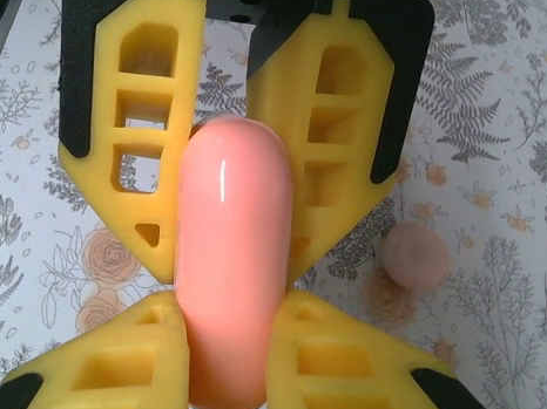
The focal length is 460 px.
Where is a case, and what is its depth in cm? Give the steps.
Position in the image: (234, 239)
Endpoints: (175, 264), (287, 269)
Size in pixels = √((287 - 175)² + (269 - 264)²) = 112 px
Real size ≈ 2.0 cm
Distance from the camera = focal length × real size / size in pixels = 460 × 2.0 / 112 = 8.2 cm
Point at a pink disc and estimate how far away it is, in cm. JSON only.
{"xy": [413, 257], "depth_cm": 32.4}
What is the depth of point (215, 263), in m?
0.079
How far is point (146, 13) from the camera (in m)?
0.083
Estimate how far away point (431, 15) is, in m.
0.090
